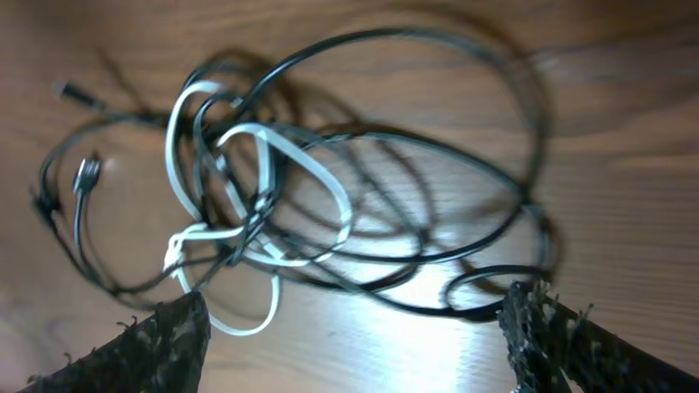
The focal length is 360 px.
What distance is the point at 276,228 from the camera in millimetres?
241

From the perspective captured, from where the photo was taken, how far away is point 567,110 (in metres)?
0.16

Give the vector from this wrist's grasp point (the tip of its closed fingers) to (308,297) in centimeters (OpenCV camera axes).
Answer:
(-2.6, 3.8, 15.5)

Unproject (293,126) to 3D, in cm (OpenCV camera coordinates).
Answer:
(-3.2, -4.1, 21.3)

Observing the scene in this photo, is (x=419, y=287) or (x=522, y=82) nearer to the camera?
(x=522, y=82)

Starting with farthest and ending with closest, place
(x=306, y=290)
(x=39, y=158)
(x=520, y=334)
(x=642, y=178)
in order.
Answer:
(x=39, y=158), (x=306, y=290), (x=642, y=178), (x=520, y=334)

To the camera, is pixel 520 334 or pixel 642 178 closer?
pixel 520 334

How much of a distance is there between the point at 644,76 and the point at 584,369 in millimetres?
141

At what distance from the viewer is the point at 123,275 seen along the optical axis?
12.75 inches

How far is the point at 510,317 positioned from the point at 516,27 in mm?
130

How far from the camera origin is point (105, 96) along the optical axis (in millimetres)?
265

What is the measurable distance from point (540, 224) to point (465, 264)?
45 mm

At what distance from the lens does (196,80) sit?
0.23 metres

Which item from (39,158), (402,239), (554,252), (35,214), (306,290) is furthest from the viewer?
(35,214)

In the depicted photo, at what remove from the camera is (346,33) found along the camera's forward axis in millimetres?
186

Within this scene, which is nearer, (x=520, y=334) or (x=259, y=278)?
(x=520, y=334)

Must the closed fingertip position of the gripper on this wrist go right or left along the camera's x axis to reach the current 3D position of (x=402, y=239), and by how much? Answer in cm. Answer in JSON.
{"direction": "right", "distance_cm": 3.3}

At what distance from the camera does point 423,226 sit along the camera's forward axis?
20.3 centimetres

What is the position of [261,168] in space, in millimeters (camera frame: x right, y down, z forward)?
(-49, -15, 206)

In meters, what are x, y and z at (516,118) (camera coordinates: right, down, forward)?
(0.081, -0.037, 0.169)

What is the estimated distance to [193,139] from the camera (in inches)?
9.51

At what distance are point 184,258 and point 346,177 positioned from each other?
0.16 metres

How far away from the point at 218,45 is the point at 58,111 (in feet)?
0.58

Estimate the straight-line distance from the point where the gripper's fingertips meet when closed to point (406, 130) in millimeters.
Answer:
122

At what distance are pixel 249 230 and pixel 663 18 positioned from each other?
0.23m

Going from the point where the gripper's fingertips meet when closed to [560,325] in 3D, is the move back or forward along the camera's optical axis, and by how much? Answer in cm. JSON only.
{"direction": "back", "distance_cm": 2.3}

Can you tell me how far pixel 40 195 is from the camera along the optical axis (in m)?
0.33
